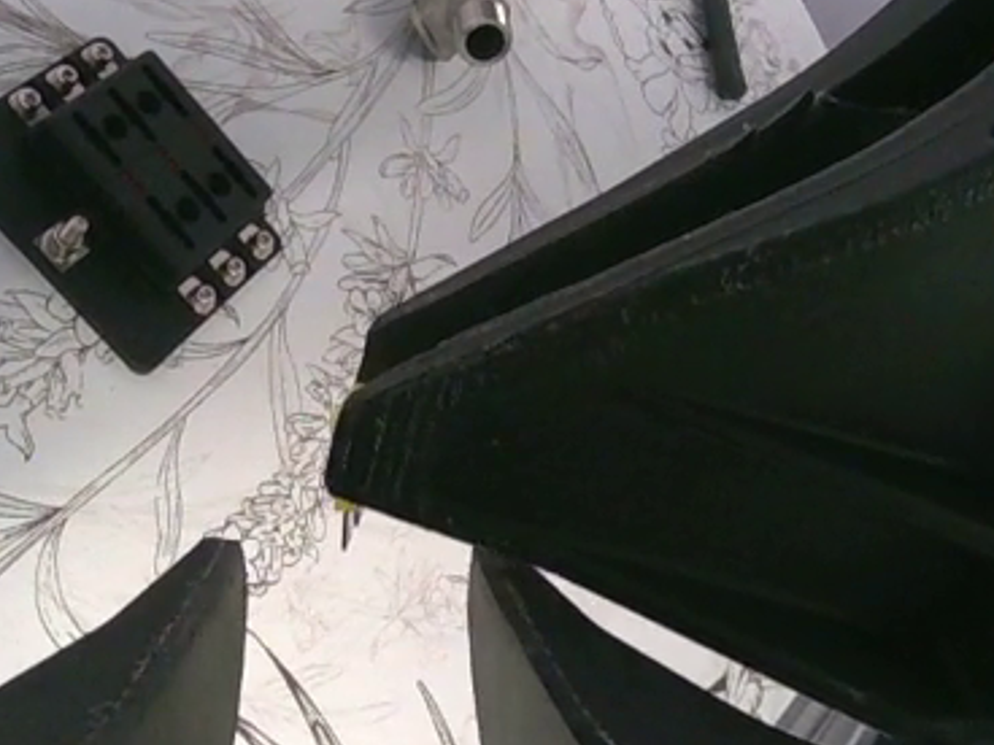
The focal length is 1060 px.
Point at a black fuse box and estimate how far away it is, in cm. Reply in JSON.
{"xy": [98, 163], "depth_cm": 29.3}
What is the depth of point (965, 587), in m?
0.117
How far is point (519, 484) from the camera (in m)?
0.122
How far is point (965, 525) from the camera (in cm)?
10.5
